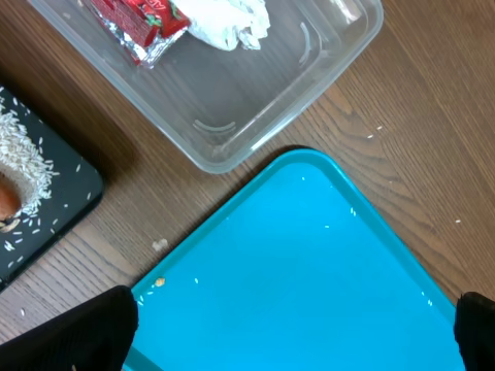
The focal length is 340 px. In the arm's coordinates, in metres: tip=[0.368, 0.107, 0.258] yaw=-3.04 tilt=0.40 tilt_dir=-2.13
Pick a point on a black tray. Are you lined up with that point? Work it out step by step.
Black tray: pixel (76, 186)
Where the gripper would land: (232, 184)
Gap right in the picture ≈ -0.139 m
Gap up in the picture ≈ 0.004 m
Picture right, in the arm's axes = (cos(yaw), sin(yaw)) = (cos(-3.04), sin(-3.04)) = (-0.995, -0.101)
Picture up, in the arm's axes = (-sin(yaw), cos(yaw)) = (0.101, -0.995)
Move = gap right × picture right + gap up × picture up = -0.139 × (-0.995, -0.101) + 0.004 × (0.101, -0.995) = (0.139, 0.010) m
Goal = tip + move = (0.368, 0.107) + (0.139, 0.010) = (0.507, 0.117) m
Distance to move = √(0.139² + 0.010²) = 0.139 m
Lined up (within 0.02 m)? 0.139 ≥ 0.02, so no
